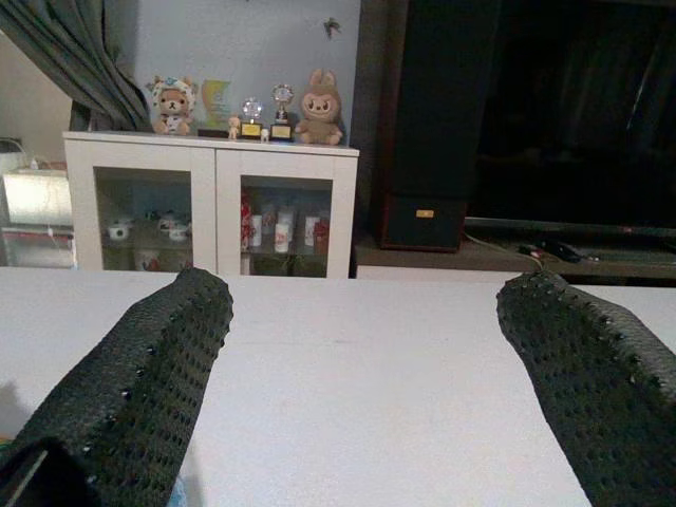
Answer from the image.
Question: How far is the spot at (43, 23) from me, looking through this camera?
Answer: 1071 millimetres

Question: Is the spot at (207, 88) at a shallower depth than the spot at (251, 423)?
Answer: No

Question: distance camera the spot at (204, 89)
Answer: 1207 millimetres

